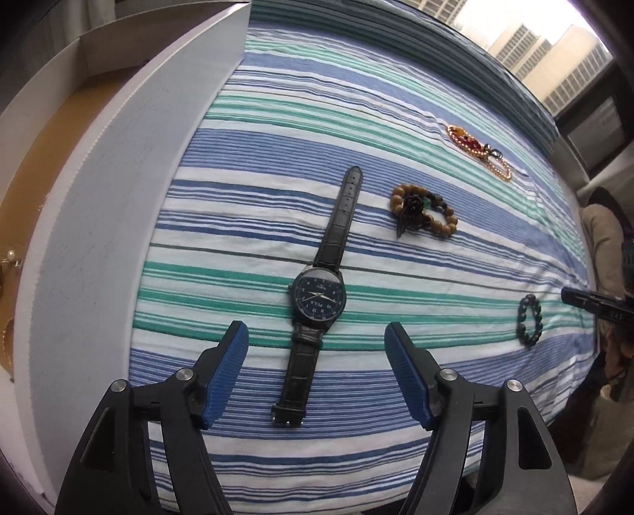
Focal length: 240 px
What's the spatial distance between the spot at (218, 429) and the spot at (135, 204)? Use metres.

0.156

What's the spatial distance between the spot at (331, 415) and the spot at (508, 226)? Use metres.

0.340

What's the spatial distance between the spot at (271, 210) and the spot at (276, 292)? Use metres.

0.064

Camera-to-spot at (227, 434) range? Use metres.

0.124

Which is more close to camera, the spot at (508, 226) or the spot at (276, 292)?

spot at (276, 292)

